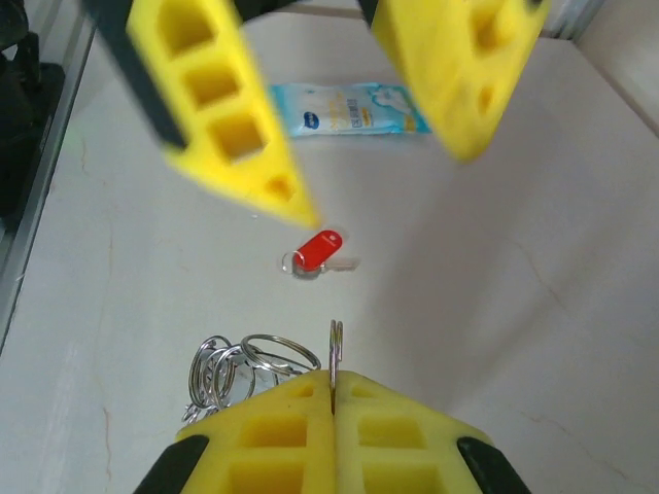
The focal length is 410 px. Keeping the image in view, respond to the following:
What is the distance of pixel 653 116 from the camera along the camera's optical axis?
572 millimetres

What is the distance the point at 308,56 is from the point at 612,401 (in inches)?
18.59

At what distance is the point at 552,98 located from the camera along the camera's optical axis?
0.549m

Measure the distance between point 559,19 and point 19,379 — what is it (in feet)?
2.836

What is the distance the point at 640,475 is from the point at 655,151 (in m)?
0.424

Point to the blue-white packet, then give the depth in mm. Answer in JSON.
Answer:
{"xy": [349, 107], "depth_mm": 428}

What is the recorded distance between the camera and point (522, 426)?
11.05 inches

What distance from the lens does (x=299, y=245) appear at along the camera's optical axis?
1.104 feet

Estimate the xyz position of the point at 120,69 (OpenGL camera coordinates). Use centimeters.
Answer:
(-4.1, 3.6, -8.1)

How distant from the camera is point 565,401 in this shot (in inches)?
11.67

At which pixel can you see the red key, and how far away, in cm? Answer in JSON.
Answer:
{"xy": [318, 249], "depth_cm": 33.3}

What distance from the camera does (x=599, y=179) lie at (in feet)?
1.511

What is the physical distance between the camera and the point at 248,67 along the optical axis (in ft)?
0.275

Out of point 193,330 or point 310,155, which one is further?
point 310,155

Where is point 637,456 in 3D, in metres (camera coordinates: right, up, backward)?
(0.218, -0.147, -0.282)

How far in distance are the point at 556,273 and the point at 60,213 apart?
425 millimetres

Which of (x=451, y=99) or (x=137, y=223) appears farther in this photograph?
(x=137, y=223)

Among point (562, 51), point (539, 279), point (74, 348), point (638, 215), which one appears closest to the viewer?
point (74, 348)

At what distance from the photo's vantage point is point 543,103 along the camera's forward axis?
53.7cm

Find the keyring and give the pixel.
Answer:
(246, 361)
